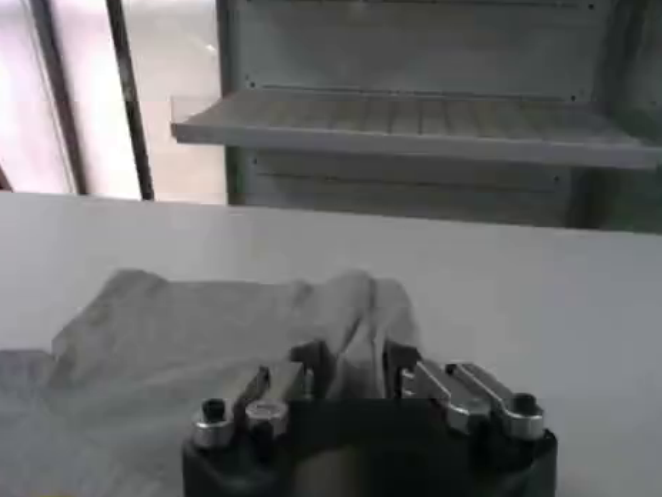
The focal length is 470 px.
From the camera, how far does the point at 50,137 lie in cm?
174.3

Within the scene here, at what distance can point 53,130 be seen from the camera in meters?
1.728

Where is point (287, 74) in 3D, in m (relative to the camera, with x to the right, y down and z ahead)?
(-0.104, -0.417, 1.151)

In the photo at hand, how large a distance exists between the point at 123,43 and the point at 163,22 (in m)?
0.284

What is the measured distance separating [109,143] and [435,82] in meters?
1.180

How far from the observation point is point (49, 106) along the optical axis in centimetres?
167.7

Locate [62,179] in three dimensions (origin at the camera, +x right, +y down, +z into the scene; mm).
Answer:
(-1017, -261, 1807)

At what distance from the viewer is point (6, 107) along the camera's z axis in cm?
172.2

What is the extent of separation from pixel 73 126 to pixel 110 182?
22.1 cm

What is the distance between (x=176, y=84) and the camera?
0.995m

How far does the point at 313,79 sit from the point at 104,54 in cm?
80.8

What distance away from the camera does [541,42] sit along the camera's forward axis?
1.083 m

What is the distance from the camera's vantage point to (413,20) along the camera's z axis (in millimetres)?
1113

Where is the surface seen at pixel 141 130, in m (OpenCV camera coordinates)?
(-0.340, -0.211, 0.860)

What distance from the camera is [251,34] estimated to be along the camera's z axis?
1.167m

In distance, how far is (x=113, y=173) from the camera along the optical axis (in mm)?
1743
